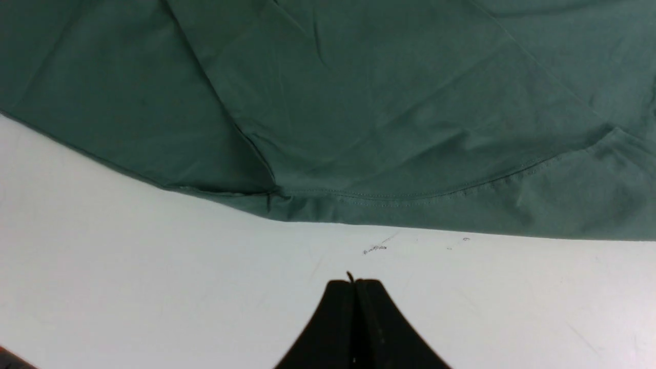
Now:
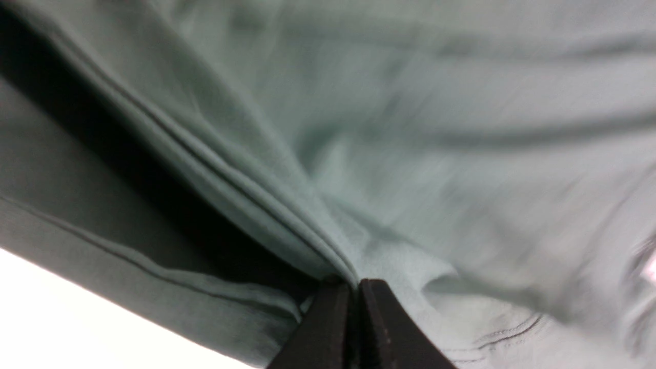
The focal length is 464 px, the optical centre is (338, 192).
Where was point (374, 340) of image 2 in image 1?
on the gripper
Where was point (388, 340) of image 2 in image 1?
on the gripper
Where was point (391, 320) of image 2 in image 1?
on the gripper
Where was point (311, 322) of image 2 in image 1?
on the gripper
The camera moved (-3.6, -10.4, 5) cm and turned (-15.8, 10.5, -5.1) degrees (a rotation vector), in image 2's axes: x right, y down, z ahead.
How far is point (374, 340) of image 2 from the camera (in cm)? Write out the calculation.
In image 1: it moves with the camera, so can't triangulate
Depth ≈ 8.7 cm
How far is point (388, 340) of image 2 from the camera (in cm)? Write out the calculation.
In image 1: it moves with the camera, so can't triangulate
Depth ≈ 8.5 cm
